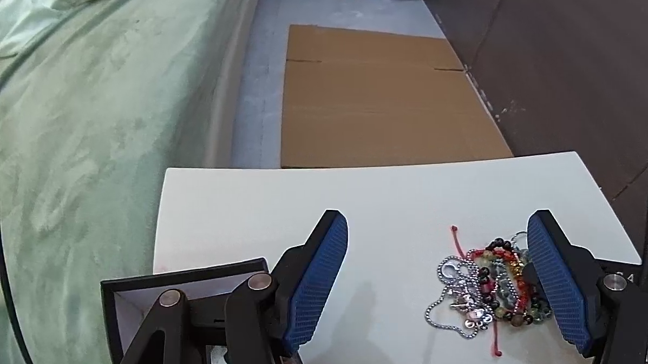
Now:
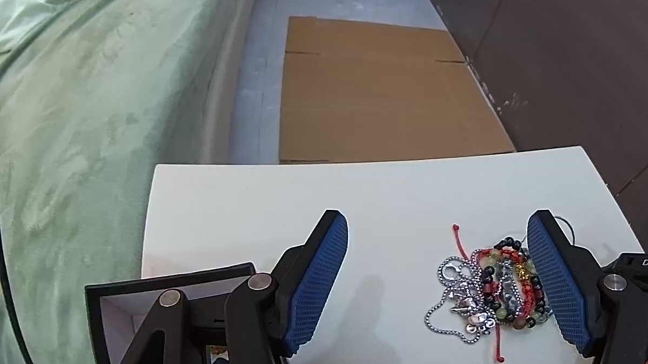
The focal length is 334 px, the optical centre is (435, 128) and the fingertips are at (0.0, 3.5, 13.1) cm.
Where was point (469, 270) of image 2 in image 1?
[467, 269]
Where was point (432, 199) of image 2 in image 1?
[430, 201]
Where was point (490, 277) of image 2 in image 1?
[486, 277]
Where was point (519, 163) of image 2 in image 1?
[515, 166]
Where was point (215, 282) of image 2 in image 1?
[223, 278]
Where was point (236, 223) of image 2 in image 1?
[244, 222]
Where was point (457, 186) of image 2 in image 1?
[454, 189]
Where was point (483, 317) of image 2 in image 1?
[480, 312]
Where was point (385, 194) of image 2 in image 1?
[383, 196]
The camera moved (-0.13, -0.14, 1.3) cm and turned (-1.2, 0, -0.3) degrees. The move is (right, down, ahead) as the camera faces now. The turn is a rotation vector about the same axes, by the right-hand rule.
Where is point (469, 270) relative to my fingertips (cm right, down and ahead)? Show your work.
In image 1: (467, 269)
Lens distortion: small
Corrected for the turn = (467, 269) rotated by (1.2, 0, 0.3) degrees = (466, 261)
Shift in y = 261 − 270 = -9 px, too small to triangulate
Estimated depth ≈ 23.3 cm
Right of the camera ≈ 2.5 cm
Down from the camera ≈ 10.7 cm
Offset = (right, down, depth) − fingertips = (2.5, 10.7, 23.3) − (0.0, 3.5, 13.1) = (2.5, 7.2, 10.2) cm
Between the fingers? no
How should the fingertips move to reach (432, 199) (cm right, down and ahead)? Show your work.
In image 1: (430, 201)
Lens distortion: small
Corrected for the turn = (430, 201) rotated by (1.2, 0, 0.3) degrees = (430, 194)
Shift in y = 194 − 199 = -5 px, too small to triangulate
Estimated depth ≈ 26.8 cm
Right of the camera = (x − centre x) × depth ÷ focal length = (432 − 435) × 26.8 ÷ 334 = -0.2 cm
Down from the camera = (y − centre y) × depth ÷ focal length = (199 − 128) × 26.8 ÷ 334 = 5.7 cm
Offset = (right, down, depth) − fingertips = (-0.2, 5.7, 26.8) − (0.0, 3.5, 13.1) = (-0.2, 2.2, 13.7) cm
Between the fingers? no
